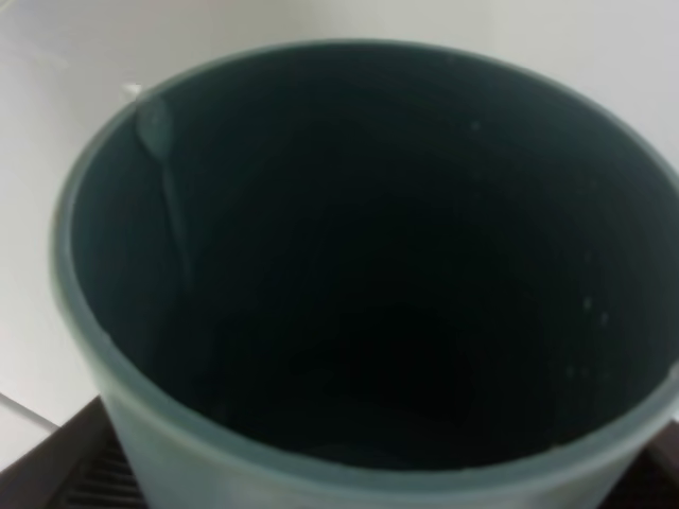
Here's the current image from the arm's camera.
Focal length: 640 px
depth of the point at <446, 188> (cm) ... 11.7
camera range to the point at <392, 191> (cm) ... 12.1
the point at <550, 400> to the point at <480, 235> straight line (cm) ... 3.2
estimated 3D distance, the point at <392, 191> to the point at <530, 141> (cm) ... 2.8
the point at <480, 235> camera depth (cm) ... 11.9
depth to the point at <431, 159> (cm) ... 11.4
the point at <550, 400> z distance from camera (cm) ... 11.7
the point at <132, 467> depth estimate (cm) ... 9.3
